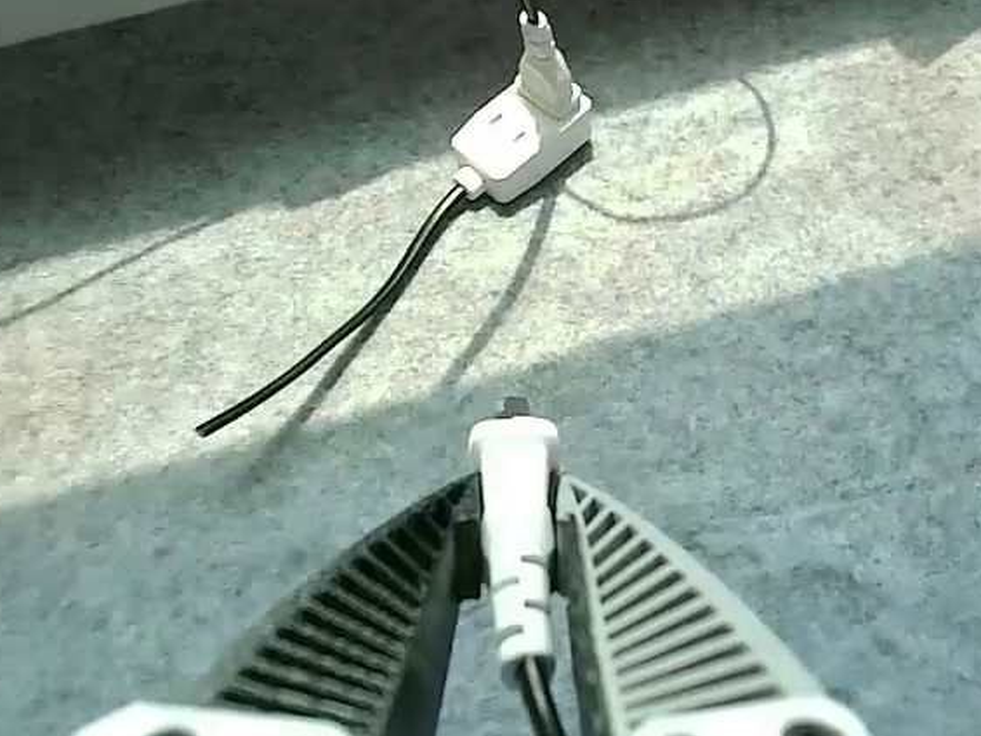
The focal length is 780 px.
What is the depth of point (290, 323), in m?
0.273
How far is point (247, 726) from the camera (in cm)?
7.4
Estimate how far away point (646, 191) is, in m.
0.295
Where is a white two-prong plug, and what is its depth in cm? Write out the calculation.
Location: (535, 124)
Endpoints: (494, 98), (580, 146)
Span in pixels = √((580 - 494)² + (146 - 98)²) = 98 px
True span ≈ 3.7 cm
Depth = focal length · true span / span in pixels = 780 · 3.7 / 98 = 29.4 cm
